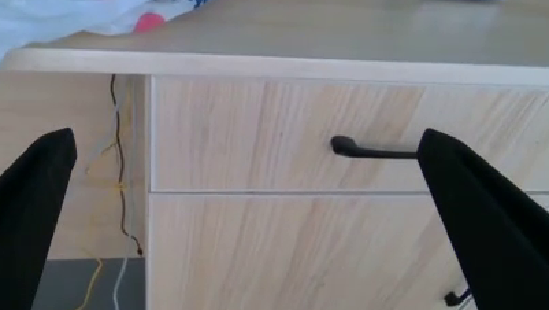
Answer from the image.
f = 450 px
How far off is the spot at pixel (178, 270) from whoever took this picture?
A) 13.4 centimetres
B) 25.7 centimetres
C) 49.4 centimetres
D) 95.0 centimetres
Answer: C) 49.4 centimetres
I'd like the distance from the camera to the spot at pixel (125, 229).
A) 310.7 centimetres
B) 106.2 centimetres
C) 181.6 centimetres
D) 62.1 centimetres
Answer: B) 106.2 centimetres
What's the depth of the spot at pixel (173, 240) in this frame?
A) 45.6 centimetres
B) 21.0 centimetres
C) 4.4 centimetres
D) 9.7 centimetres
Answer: A) 45.6 centimetres
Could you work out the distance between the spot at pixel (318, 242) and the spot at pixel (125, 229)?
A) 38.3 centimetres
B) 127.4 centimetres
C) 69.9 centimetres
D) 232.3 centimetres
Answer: C) 69.9 centimetres
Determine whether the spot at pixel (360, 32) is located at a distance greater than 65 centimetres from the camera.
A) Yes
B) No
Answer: B) No
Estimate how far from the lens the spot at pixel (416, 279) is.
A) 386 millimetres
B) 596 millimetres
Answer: B) 596 millimetres
